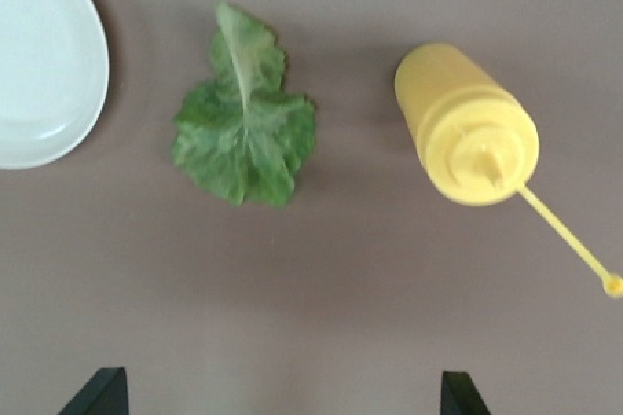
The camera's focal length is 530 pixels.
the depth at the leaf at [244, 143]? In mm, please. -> 442 mm
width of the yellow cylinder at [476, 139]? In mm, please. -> 59 mm
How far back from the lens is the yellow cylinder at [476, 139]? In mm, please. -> 276 mm
